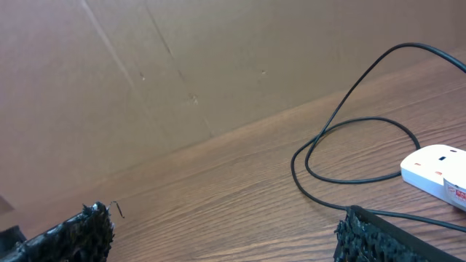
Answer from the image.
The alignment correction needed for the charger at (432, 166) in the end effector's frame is 23 cm right and 8 cm down.
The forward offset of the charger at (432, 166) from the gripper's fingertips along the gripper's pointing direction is 15 cm.
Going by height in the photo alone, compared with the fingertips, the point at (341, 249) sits lower.
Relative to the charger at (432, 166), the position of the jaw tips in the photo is lower.
